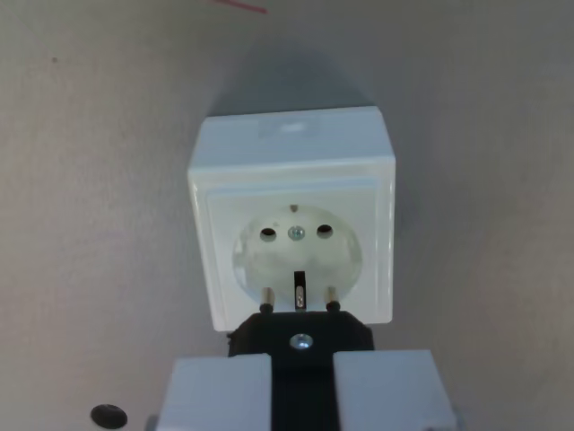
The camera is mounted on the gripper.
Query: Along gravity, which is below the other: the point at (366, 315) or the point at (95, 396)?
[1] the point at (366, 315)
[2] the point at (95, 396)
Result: [2] the point at (95, 396)
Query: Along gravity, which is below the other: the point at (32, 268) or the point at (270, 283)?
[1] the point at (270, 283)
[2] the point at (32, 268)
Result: [2] the point at (32, 268)
